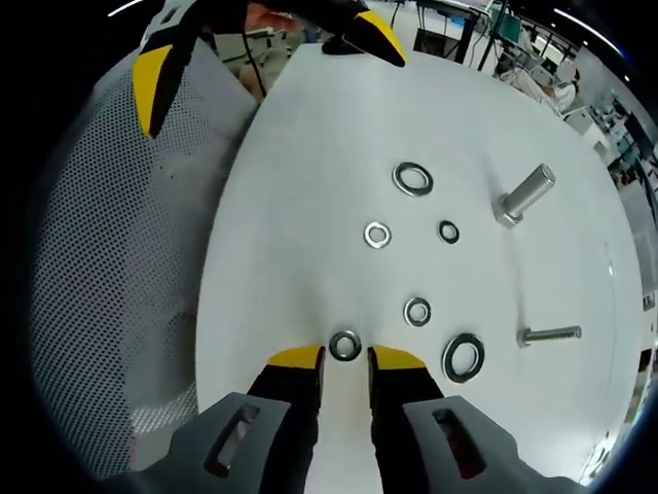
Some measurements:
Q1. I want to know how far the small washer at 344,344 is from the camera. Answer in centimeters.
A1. 12.4 centimeters.

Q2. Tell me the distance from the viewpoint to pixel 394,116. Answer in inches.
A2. 7.7 inches.

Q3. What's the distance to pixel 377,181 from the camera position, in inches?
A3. 6.4 inches from the camera.

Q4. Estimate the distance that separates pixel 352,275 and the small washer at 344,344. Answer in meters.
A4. Roughly 0.044 meters.

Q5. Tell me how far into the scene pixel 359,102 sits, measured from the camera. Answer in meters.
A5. Close to 0.204 meters.

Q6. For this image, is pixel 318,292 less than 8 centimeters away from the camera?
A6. no

